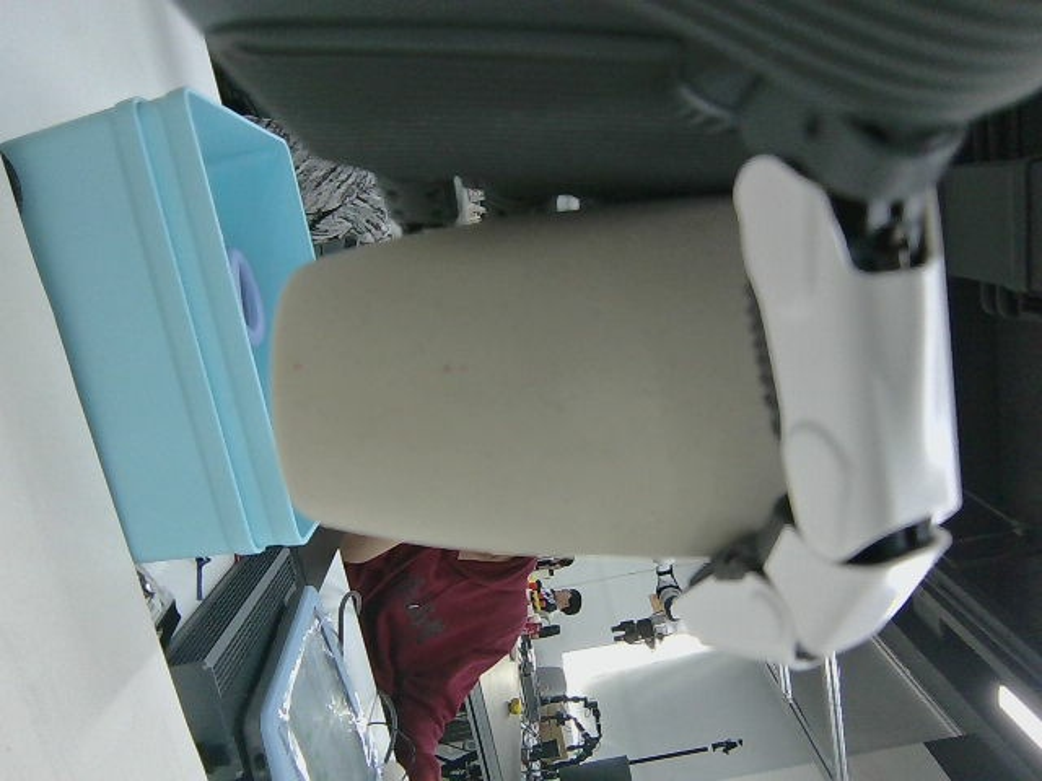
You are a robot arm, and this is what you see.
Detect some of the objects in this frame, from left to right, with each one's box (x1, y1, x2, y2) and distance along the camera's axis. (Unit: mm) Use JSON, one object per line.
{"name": "light blue plastic bin", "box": [2, 89, 314, 561], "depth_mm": 497}
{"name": "black electronic device", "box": [166, 548, 303, 781], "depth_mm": 675}

